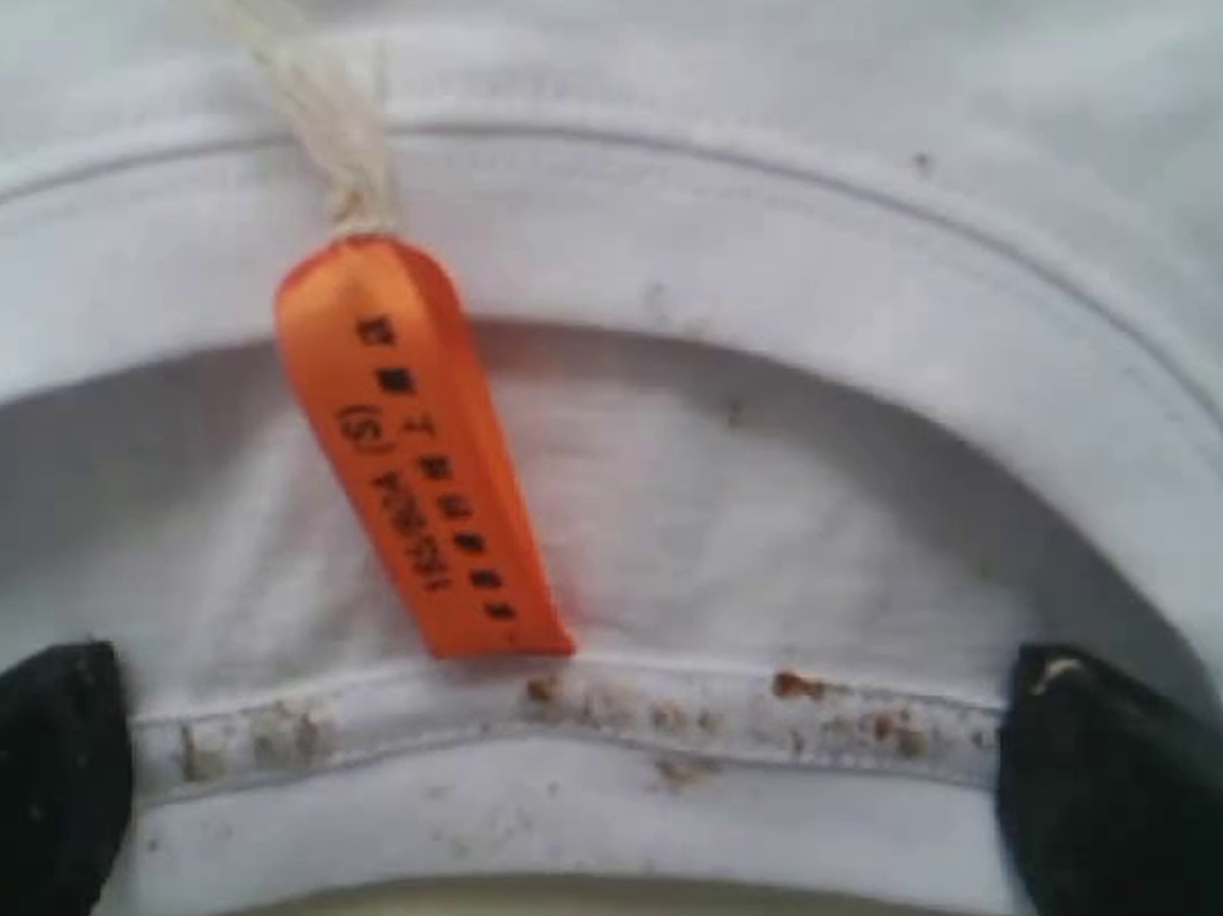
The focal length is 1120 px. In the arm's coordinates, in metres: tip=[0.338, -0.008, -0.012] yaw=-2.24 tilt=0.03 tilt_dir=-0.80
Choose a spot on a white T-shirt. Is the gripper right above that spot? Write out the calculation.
White T-shirt: at (869, 251)
Where the gripper would land: (574, 720)
Error right in the image ≈ 0.027 m
Error up in the image ≈ 0.050 m
Image right, in the arm's axes = (cos(yaw), sin(yaw)) = (cos(-2.24), sin(-2.24)) = (-0.620, -0.784)
Image up, in the arm's axes = (-sin(yaw), cos(yaw)) = (0.784, -0.620)
Move = error right * image right + error up * image up = 0.027 * (-0.620, -0.784) + 0.050 * (0.784, -0.620) = (0.022, -0.052) m
Target = tip + move = (0.338, -0.008) + (0.022, -0.052) = (0.360, -0.060) m
Length of the move = sqrt(0.022^2 + (-0.052)^2) = 0.056 m
Lined up (within 0.02 m)? 0.056 >= 0.02, so no
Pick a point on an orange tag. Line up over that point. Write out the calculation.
Orange tag: at (378, 357)
Where the gripper would land: (574, 720)
Error right in the image ≈ -0.018 m
Error up in the image ≈ 0.043 m
Image right, in the arm's axes = (cos(yaw), sin(yaw)) = (cos(-2.24), sin(-2.24)) = (-0.620, -0.784)
Image up, in the arm's axes = (-sin(yaw), cos(yaw)) = (0.784, -0.620)
Move = error right * image right + error up * image up = -0.018 * (-0.620, -0.784) + 0.043 * (0.784, -0.620) = (0.045, -0.013) m
Target = tip + move = (0.338, -0.008) + (0.045, -0.013) = (0.383, -0.021) m
Length of the move = sqrt(0.045^2 + (-0.013)^2) = 0.047 m
Already lined up (within 0.02 m)? 0.047 >= 0.02, so no
